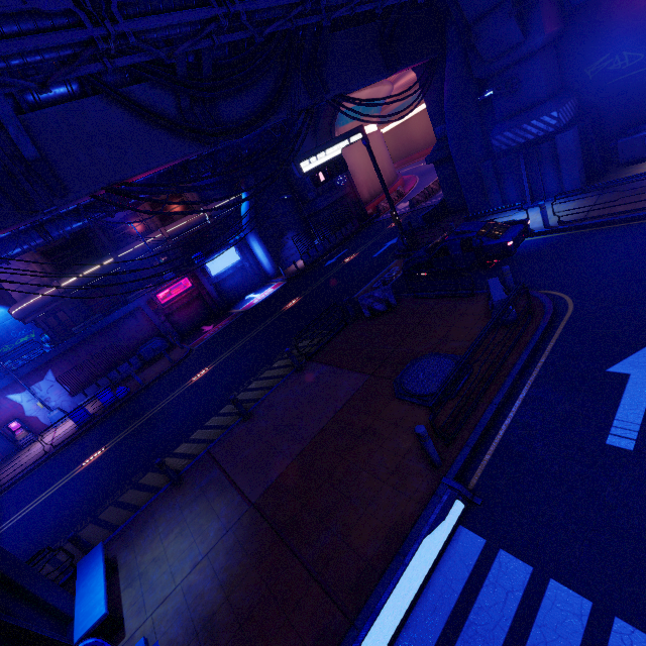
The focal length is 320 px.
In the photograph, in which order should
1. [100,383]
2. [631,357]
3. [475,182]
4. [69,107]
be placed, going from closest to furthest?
[631,357]
[69,107]
[475,182]
[100,383]

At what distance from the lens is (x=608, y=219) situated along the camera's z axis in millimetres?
11664

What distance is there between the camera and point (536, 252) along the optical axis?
491 inches

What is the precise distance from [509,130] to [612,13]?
521cm

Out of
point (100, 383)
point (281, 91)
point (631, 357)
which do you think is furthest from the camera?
point (100, 383)

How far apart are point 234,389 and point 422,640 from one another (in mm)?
11733

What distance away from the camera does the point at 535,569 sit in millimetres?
4766

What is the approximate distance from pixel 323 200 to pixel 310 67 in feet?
61.9

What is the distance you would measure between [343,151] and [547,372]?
32.2 meters

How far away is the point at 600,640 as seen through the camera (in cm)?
395

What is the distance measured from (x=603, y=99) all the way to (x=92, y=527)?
2753 cm

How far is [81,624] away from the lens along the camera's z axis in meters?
6.61

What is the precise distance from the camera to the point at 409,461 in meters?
7.09

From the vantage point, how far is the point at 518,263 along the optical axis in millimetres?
12398

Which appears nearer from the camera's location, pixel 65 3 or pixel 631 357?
pixel 65 3

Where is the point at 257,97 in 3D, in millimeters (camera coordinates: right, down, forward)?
(-2223, -7705, 11031)

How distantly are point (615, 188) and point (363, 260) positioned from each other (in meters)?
13.2

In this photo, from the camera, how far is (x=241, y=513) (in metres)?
8.11

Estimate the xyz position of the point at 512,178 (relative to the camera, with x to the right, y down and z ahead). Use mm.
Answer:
(9512, -7280, 16234)

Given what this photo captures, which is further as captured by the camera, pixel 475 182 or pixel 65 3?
pixel 475 182

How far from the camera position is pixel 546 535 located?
504 centimetres

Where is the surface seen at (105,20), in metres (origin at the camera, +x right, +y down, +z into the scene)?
(-3.60, -5.01, 5.35)

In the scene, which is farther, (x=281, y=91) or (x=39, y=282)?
(x=39, y=282)
